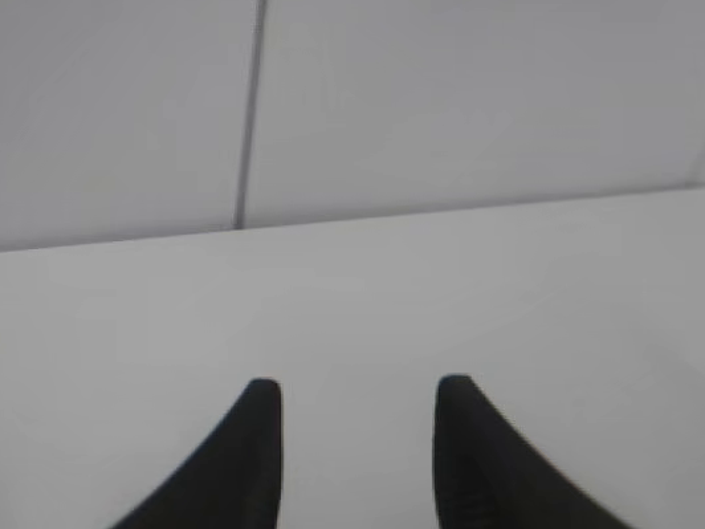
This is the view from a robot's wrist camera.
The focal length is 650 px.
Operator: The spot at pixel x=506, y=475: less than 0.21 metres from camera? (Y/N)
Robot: Y.
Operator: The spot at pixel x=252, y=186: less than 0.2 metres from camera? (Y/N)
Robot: N.
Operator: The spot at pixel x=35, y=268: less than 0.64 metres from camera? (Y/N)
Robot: Y.
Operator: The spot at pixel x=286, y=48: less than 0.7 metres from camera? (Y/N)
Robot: Y.
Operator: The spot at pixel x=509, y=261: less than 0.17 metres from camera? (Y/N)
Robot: N.
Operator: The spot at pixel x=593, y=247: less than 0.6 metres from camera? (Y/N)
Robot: Y.
